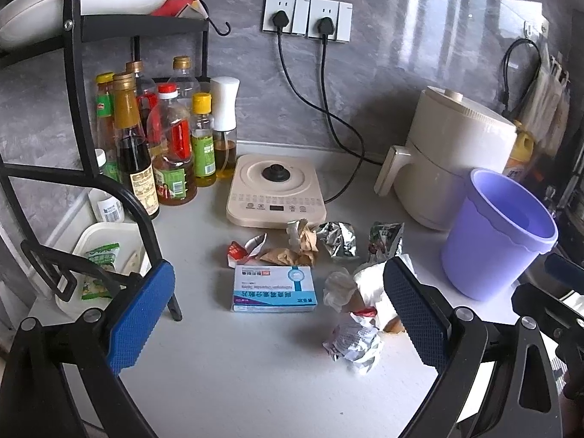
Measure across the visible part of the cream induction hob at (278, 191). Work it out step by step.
True span ≈ 17.1 cm
Endpoints: (229, 188), (321, 195)
Span in the image = √((321 - 229)² + (195 - 188)²) = 92 px
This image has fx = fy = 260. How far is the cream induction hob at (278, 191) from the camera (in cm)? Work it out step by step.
Depth = focal length × true span / span in the image = 260 × 17.1 / 92 = 48.3 cm
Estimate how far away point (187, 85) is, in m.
0.458
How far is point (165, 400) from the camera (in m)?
0.191
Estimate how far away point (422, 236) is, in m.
0.450
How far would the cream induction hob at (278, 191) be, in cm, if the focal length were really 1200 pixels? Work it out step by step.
Depth = focal length × true span / span in the image = 1200 × 17.1 / 92 = 223.0 cm
